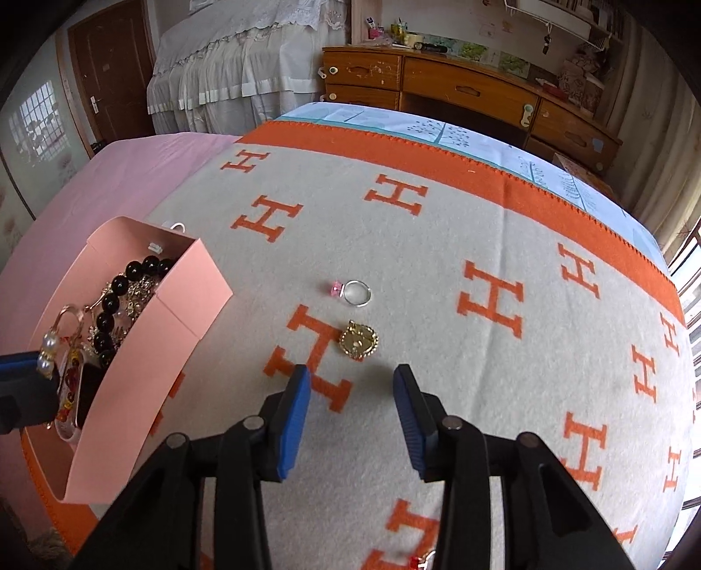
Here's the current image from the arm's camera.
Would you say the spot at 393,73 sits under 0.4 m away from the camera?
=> no
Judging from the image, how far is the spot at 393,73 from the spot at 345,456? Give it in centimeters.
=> 109.7 cm
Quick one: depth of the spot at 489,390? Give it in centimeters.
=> 12.2 cm
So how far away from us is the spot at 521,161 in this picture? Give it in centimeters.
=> 26.7 cm
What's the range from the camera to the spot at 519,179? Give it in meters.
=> 0.230 m
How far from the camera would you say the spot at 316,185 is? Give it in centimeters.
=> 21.4 cm
